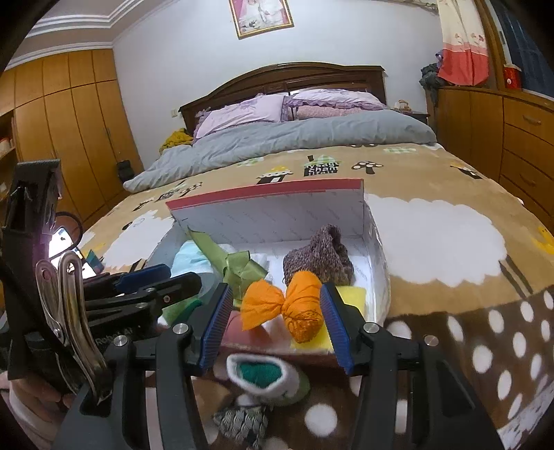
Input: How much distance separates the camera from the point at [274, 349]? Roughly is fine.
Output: about 5 in
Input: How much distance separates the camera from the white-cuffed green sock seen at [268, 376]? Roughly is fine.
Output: about 5 in
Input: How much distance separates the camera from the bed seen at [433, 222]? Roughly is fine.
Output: about 11 in
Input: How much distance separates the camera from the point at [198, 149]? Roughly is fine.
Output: about 44 in
